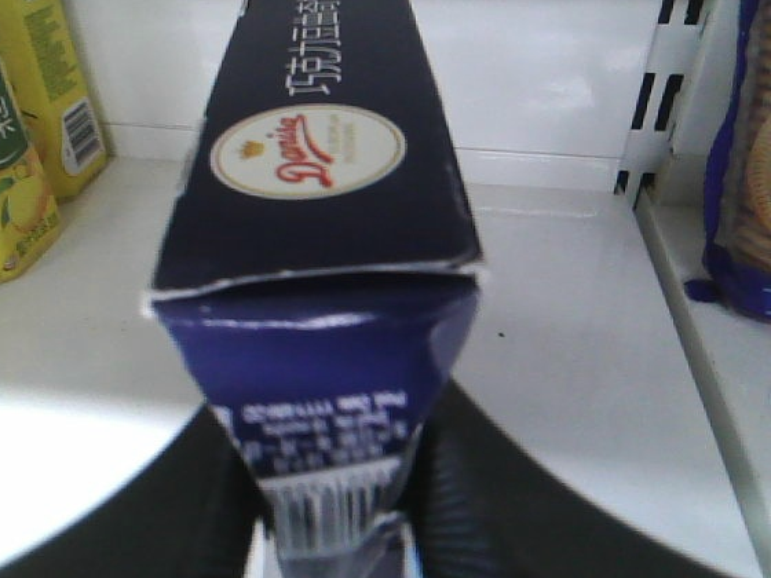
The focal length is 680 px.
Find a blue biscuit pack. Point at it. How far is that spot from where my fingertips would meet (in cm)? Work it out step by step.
Where the fingertips would meet: pixel (329, 410), depth ≈ 12.0 cm
Blue biscuit pack: pixel (313, 295), depth ≈ 6.6 cm
Ahead = object depth - fingertip depth = 6.6 - 12.0 = -5.4 cm
Right of the fingertips ≈ -0.2 cm
Down from the fingertips ≈ -2.5 cm
Straight-line distance = √(ahead² + right² + down²) = √((-5.4)² + (-0.2)² + (-2.5)²) = 6.0 cm
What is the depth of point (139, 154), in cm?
37.3
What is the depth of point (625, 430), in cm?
21.0
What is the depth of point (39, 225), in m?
0.295
